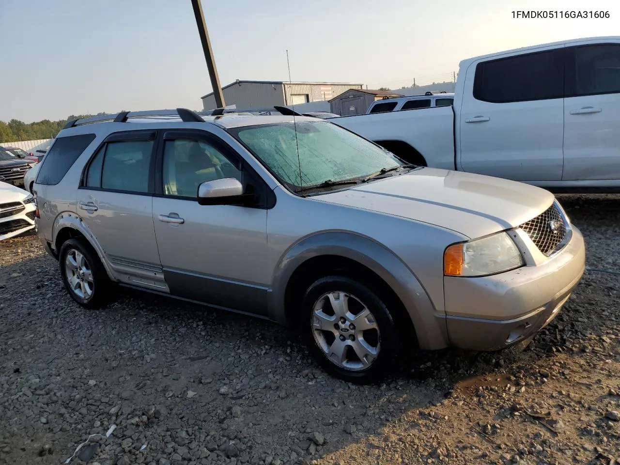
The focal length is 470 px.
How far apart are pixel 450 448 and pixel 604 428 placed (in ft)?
2.53

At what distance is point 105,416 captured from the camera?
9.53 ft

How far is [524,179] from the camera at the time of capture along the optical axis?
5.57 metres

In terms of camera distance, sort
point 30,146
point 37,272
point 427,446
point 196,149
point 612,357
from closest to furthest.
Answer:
point 427,446, point 612,357, point 196,149, point 37,272, point 30,146

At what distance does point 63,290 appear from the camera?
5.32 m

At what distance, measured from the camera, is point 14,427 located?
9.43ft

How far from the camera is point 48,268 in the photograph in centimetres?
629

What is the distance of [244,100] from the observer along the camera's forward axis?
36594 mm

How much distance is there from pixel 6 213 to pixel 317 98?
110 ft

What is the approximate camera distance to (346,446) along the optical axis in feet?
8.09

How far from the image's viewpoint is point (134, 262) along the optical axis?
4.00 metres

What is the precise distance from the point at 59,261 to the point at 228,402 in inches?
111

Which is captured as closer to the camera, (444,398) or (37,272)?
(444,398)

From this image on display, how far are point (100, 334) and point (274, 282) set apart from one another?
194cm

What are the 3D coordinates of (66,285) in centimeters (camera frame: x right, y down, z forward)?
(-244, 53, 477)

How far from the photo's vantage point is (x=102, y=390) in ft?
10.5

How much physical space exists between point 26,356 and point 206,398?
1810 millimetres

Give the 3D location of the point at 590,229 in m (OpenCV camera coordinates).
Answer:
(3.23, -0.04, 5.46)

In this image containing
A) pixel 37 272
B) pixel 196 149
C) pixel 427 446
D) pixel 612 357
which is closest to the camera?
pixel 427 446

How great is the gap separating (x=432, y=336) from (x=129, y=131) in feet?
9.97

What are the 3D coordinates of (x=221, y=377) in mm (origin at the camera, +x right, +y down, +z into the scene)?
(-603, 986, 3238)

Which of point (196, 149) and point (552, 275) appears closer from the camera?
point (552, 275)
